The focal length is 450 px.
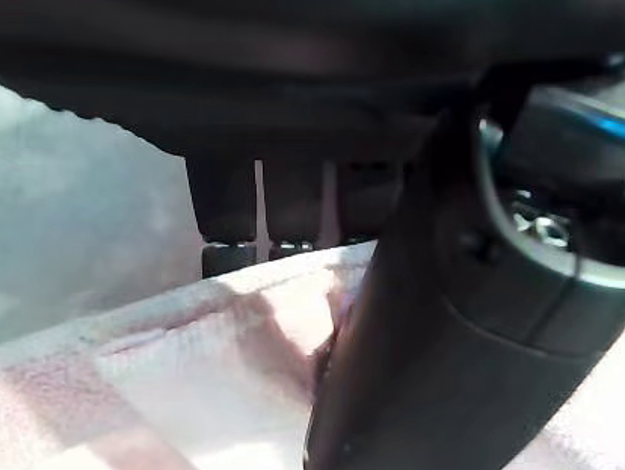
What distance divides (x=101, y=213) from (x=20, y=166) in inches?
1.50

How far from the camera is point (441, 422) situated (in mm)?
66

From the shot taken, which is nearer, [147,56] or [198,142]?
[147,56]

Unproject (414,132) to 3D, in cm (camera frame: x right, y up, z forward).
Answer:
(1.5, 1.5, 6.6)

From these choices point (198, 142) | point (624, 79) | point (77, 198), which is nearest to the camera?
point (624, 79)

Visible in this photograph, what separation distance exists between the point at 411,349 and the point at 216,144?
4.4 cm

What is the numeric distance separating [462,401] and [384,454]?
0.91 inches

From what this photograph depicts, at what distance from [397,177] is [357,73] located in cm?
4.8

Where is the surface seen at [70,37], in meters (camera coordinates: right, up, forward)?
(-0.026, 0.021, 0.055)

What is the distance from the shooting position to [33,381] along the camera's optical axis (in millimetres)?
145

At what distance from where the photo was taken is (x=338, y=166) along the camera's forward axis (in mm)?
103

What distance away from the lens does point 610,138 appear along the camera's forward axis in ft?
0.15

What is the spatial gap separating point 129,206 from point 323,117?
16.6cm

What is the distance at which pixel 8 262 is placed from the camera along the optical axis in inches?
10.07

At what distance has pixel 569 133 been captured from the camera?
4.6 centimetres

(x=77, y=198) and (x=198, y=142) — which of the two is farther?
(x=77, y=198)

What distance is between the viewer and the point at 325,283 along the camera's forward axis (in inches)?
4.27

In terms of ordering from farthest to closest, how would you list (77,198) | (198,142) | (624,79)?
(77,198) > (198,142) > (624,79)

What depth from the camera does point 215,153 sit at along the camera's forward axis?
3.18 inches

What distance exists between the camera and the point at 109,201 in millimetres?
209

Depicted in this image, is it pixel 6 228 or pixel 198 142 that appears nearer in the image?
pixel 198 142

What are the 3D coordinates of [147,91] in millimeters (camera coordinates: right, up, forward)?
(-21, 18, 61)

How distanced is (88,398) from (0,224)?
143 mm
